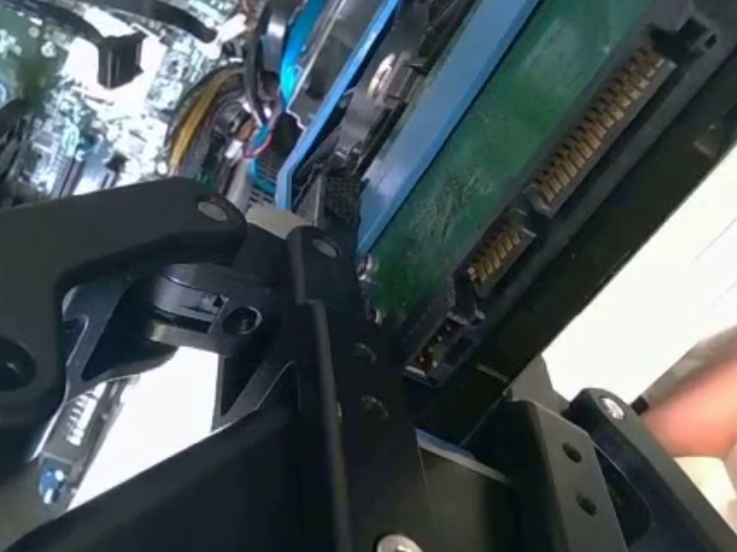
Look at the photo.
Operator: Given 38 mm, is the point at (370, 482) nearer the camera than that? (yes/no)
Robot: no
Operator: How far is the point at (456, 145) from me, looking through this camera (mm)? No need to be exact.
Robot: The point at (456, 145) lies at roughly 122 mm from the camera.
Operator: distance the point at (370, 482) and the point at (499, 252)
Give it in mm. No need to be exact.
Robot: Going straight from the point at (370, 482) to the point at (499, 252) covers 44 mm.
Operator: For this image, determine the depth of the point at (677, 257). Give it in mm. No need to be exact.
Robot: The point at (677, 257) is at a depth of 477 mm.
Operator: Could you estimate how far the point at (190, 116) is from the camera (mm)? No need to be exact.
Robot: The z-distance from the camera to the point at (190, 116) is 320 mm.
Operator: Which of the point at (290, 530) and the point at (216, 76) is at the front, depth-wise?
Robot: Of the point at (290, 530) and the point at (216, 76), the lower depth value goes to the point at (290, 530).
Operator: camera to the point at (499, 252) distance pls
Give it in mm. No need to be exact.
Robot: From where the picture was taken, the point at (499, 252) is about 102 mm away.
